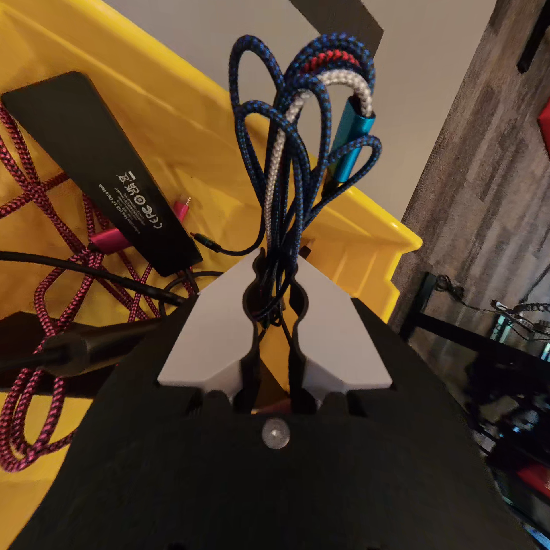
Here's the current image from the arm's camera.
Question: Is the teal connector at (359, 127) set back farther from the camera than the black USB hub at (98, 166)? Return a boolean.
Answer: false

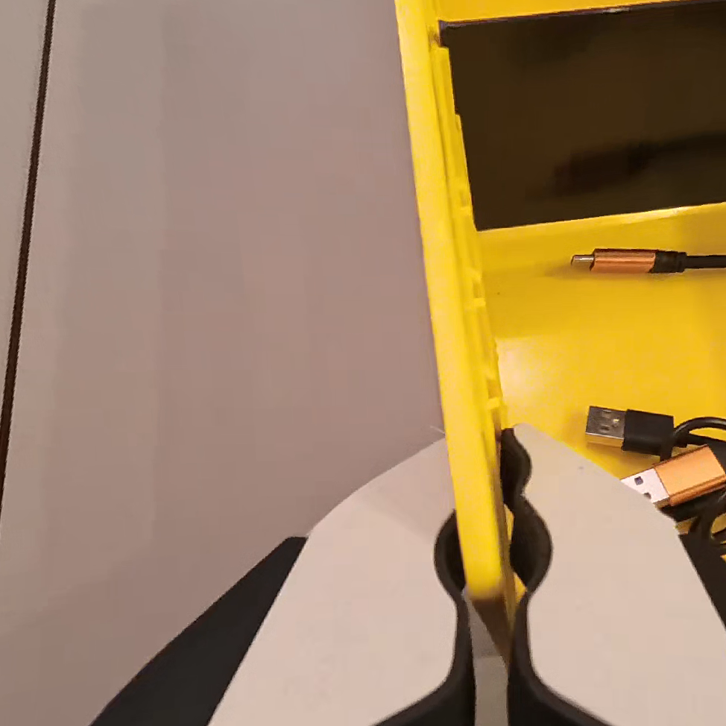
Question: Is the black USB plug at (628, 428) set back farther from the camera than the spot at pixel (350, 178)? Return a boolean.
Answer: false

